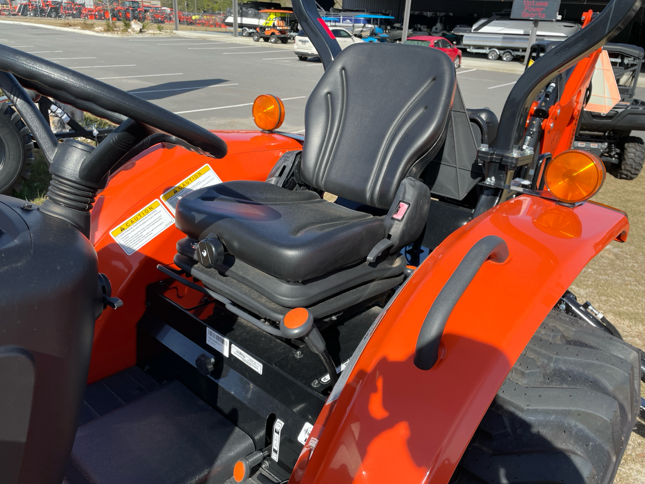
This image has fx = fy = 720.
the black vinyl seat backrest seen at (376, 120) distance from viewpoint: 1732 millimetres
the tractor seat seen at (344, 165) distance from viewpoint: 1757 millimetres
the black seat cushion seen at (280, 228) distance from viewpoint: 1449 millimetres
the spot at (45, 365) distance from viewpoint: 1019 millimetres
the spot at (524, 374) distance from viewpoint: 1241 millimetres
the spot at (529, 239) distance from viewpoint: 1289 millimetres
